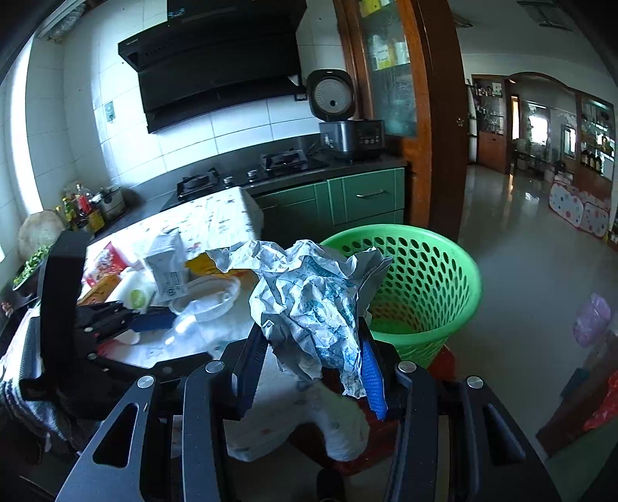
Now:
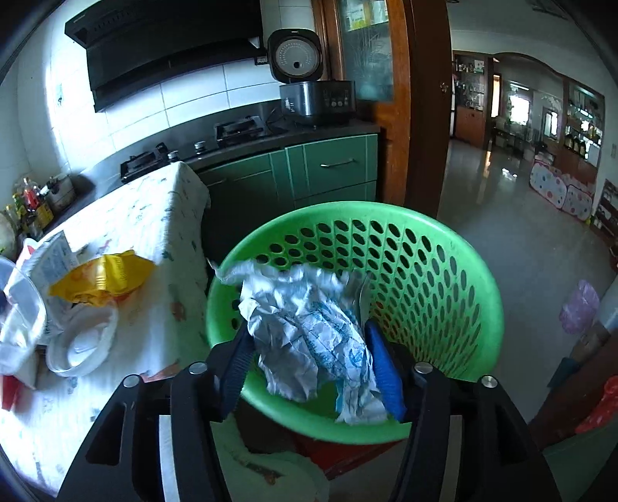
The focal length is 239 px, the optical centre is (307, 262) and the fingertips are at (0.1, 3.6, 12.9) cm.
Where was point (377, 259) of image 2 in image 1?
[403, 265]
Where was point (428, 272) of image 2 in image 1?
[438, 272]
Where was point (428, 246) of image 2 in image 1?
[437, 253]
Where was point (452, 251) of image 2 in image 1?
[452, 255]
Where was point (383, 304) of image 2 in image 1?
[408, 300]
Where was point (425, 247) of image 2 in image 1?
[436, 254]
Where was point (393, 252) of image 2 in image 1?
[414, 259]
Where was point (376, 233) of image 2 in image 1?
[403, 246]
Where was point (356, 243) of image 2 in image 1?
[389, 254]
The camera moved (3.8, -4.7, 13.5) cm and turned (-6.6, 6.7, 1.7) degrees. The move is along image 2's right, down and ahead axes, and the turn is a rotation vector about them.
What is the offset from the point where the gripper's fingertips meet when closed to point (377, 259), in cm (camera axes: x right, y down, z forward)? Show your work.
Match in image 1: (403, 265)
Lens distortion: small
With the camera's turn undone = (403, 265) rotated by (6.6, -6.7, -1.7) degrees = (372, 235)
Disparity in y = 235 - 259 = -24 px
Pixels from centre = 235 - 262 = -27 px
Depth = (focal length * move down - pixels from centre * move ahead) / disparity = (239 * (-4.7) - (-27) * 13.5) / (-24) = (-1123.3 - (-364.5)) / (-24) = -758.8 / (-24) = 31.6 cm
Right of the camera ~ 9.5 cm
Down from the camera ~ -0.5 cm
Offset = (right, down, depth) - fingertips = (9.5, -0.5, 31.6) - (0.1, 3.6, 12.9) = (9.4, -4.1, 18.7) cm
Between the fingers? no
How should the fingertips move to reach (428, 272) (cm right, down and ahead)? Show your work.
Match in image 1: (438, 272)
Lens distortion: significant, but it mostly cancels in the depth
With the camera's turn undone = (438, 272) rotated by (6.6, -6.7, -1.7) degrees = (404, 241)
Disparity in y = 241 - 272 = -31 px
Pixels from centre = 241 - 262 = -21 px
Depth = (focal length * move down - pixels from centre * move ahead) / disparity = (239 * (-4.7) - (-21) * 13.5) / (-31) = (-1123.3 - (-283.5)) / (-31) = -839.8 / (-31) = 27.1 cm
Right of the camera ~ 15.1 cm
Down from the camera ~ 1.2 cm
Offset = (right, down, depth) - fingertips = (15.1, 1.2, 27.1) - (0.1, 3.6, 12.9) = (15.0, -2.4, 14.2) cm
Between the fingers? no
